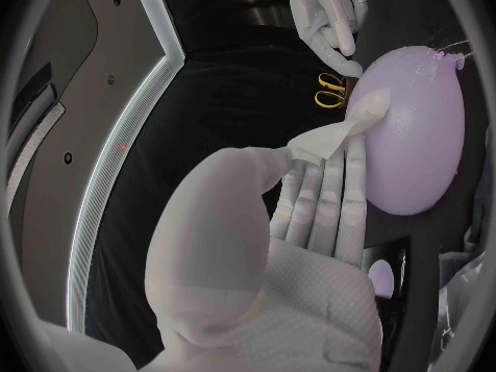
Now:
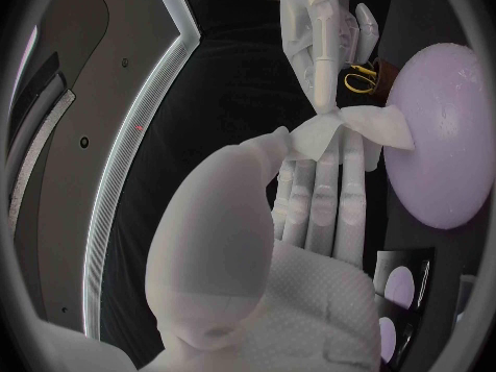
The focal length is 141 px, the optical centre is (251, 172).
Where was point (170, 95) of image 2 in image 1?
[154, 115]
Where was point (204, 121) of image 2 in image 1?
[187, 141]
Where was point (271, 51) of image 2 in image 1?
[252, 73]
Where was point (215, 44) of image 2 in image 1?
[198, 65]
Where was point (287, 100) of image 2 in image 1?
[267, 120]
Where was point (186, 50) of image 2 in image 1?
[170, 71]
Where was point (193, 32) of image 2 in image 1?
[178, 53]
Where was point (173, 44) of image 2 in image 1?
[158, 64]
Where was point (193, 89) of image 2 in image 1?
[176, 109]
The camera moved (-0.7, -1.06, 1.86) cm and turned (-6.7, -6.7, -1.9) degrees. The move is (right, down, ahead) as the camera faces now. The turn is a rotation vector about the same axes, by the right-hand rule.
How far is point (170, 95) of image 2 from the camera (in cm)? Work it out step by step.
In image 1: (154, 115)
Lens distortion: too large to triangulate
Depth ≈ 110.6 cm
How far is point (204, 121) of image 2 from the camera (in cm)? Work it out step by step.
In image 1: (187, 141)
Lens distortion: too large to triangulate
Depth ≈ 87.1 cm
